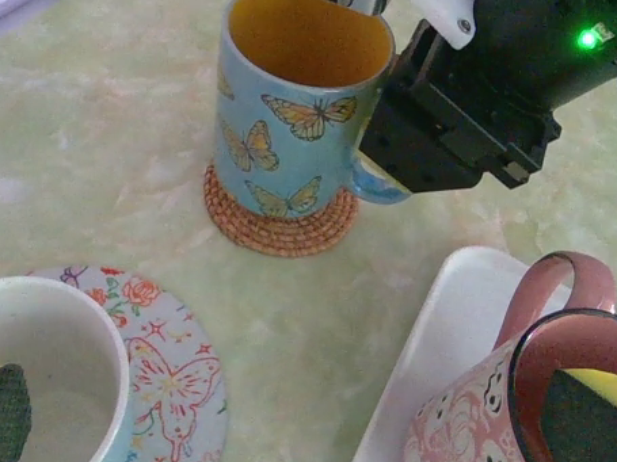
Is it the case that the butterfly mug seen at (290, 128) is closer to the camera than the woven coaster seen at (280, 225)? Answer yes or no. yes
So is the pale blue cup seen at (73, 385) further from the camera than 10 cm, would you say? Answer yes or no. yes
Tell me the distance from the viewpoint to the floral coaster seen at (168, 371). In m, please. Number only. 0.289
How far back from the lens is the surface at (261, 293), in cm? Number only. 32.7
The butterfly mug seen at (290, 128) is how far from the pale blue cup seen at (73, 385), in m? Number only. 0.169
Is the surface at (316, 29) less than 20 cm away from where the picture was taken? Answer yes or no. no
